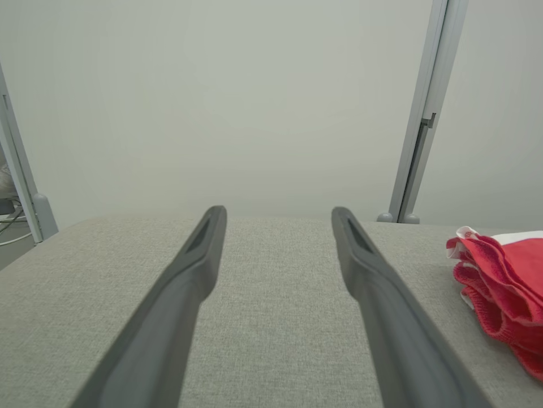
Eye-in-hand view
Looking at this photo, what's the depth of the garment at (x=542, y=300) (millimeters)?
Answer:
Approximately 185 mm
Tell me if the point at (x=185, y=51) is farther away than the point at (x=344, y=318). (yes/no)
Answer:
Yes
So how far away from us is the point at (x=205, y=188) in this picture (millimeters)?
Answer:
Approximately 757 mm
The point at (x=389, y=318) further away than the point at (x=509, y=361)? (yes/no)
Answer:
No
